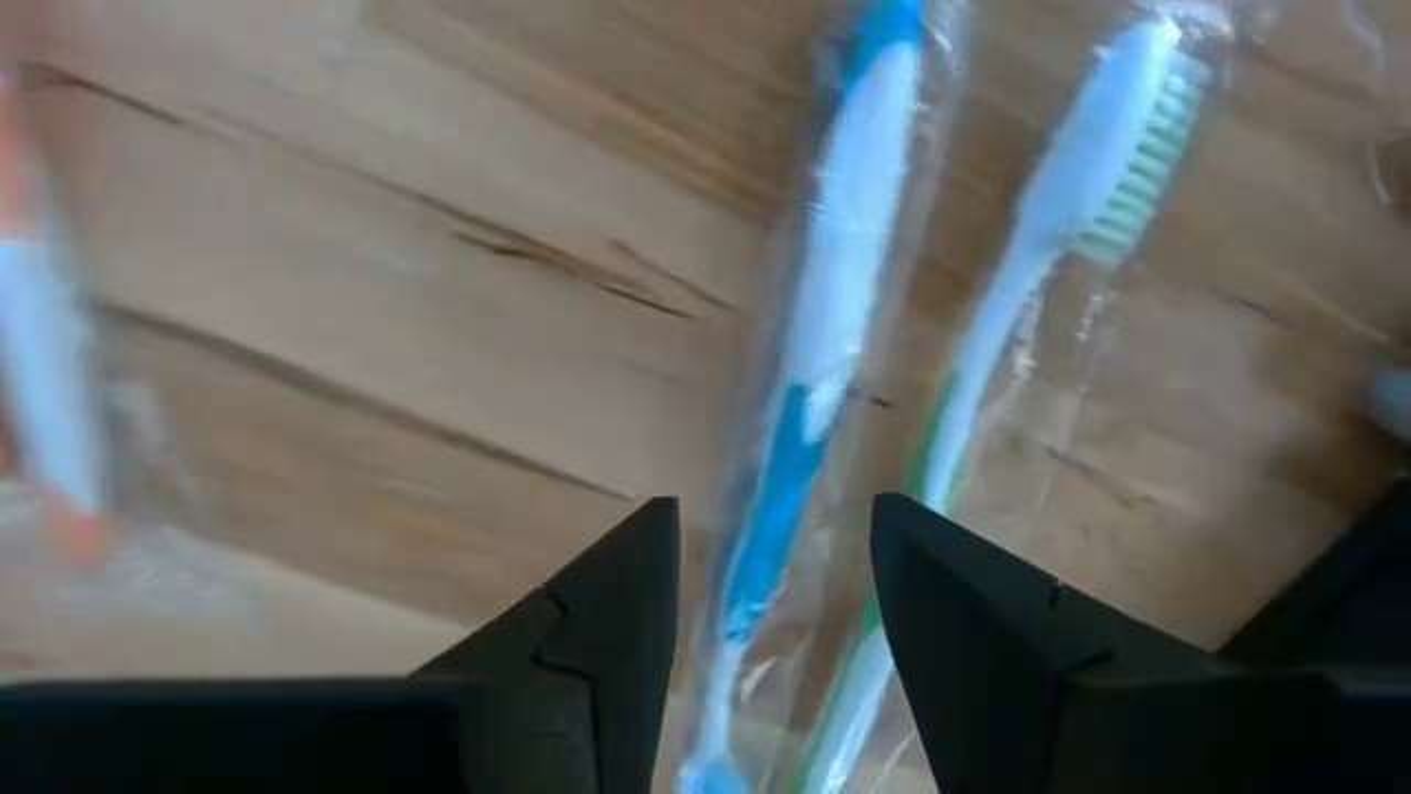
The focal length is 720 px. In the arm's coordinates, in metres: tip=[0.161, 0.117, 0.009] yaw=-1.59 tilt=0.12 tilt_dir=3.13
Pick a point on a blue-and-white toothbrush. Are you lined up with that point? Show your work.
Blue-and-white toothbrush: pixel (821, 331)
Where the gripper would land: (783, 479)
Gap right in the picture ~ 0.005 m
Gap up in the picture ~ 0.025 m
Picture right, in the arm's axes = (cos(yaw), sin(yaw)) = (cos(-1.59), sin(-1.59)) = (-0.019, -1.000)
Picture up, in the arm's axes = (-sin(yaw), cos(yaw)) = (1.000, -0.019)
Move = gap right * picture right + gap up * picture up = 0.005 * (-0.019, -1.000) + 0.025 * (1.000, -0.019) = (0.025, -0.005) m
Goal = tip + move = (0.161, 0.117) + (0.025, -0.005) = (0.186, 0.112) m
Distance to move = sqrt(0.025**2 + (-0.005)**2) = 0.025 m
Lined up (within 0.02 m)? 0.025 >= 0.02, so no
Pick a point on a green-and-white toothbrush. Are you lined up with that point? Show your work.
Green-and-white toothbrush: pixel (1057, 243)
Where the gripper would land: (783, 479)
Gap right in the picture ~ 0.039 m
Gap up in the picture ~ 0.038 m
Picture right, in the arm's axes = (cos(yaw), sin(yaw)) = (cos(-1.59), sin(-1.59)) = (-0.019, -1.000)
Picture up, in the arm's axes = (-sin(yaw), cos(yaw)) = (1.000, -0.019)
Move = gap right * picture right + gap up * picture up = 0.039 * (-0.019, -1.000) + 0.038 * (1.000, -0.019) = (0.037, -0.040) m
Goal = tip + move = (0.161, 0.117) + (0.037, -0.040) = (0.198, 0.077) m
Distance to move = sqrt(0.037**2 + (-0.040)**2) = 0.054 m
Lined up (within 0.02 m)? 0.054 >= 0.02, so no
